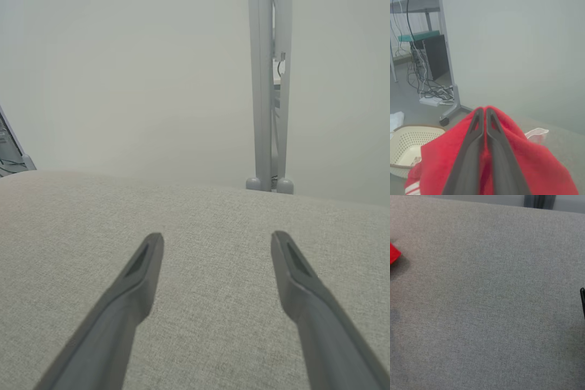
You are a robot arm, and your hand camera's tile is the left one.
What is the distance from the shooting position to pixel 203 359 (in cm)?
16.5

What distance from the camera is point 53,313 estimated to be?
22.0 centimetres

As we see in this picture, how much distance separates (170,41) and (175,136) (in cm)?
21.5

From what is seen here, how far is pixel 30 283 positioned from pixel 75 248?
0.171 feet

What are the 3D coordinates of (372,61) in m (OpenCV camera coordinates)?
(0.302, -0.228, 0.445)

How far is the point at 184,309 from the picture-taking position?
0.659ft

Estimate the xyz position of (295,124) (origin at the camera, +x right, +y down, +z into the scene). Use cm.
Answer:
(21.2, -14.8, 56.4)

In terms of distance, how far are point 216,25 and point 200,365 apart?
0.582 m

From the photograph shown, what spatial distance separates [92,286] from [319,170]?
52.3 centimetres

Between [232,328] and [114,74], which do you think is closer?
[232,328]

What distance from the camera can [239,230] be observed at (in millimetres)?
282

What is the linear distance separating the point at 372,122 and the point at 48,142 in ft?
3.348

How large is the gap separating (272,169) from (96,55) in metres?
0.531

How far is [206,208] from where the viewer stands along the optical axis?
337 mm

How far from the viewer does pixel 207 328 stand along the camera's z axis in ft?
0.600

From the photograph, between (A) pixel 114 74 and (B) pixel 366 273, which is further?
(A) pixel 114 74

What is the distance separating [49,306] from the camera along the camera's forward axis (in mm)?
227

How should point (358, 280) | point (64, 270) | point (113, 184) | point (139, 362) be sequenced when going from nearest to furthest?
point (139, 362)
point (358, 280)
point (64, 270)
point (113, 184)

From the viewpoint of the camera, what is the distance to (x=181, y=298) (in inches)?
8.30

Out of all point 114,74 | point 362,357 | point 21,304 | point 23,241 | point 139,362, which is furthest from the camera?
point 114,74

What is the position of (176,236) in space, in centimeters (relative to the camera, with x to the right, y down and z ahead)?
(-2.0, 4.5, 28.6)

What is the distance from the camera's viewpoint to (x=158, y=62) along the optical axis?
64.1cm
